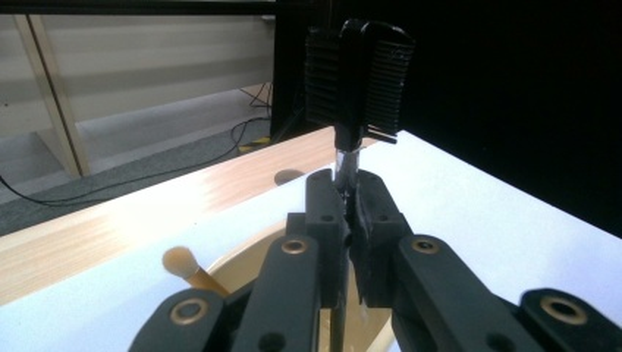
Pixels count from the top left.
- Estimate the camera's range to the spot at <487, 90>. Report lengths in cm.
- Maybe 97.6 centimeters.
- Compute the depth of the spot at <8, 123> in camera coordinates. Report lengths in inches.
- Somewhere near 40.0 inches.
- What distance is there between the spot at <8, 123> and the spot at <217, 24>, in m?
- Roughly 0.847 meters.
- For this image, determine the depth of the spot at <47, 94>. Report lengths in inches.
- Somewhere near 41.7 inches.
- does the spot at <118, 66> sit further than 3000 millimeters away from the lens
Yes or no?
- No
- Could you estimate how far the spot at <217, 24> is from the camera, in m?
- The camera is 1.402 meters from the spot at <217, 24>.
